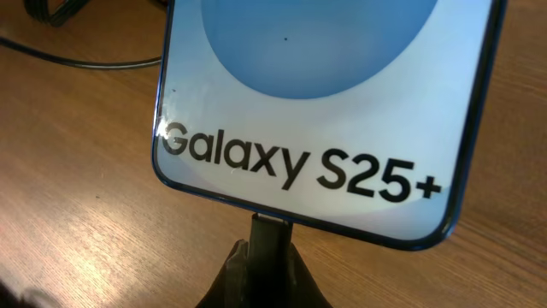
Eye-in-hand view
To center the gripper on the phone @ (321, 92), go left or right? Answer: right
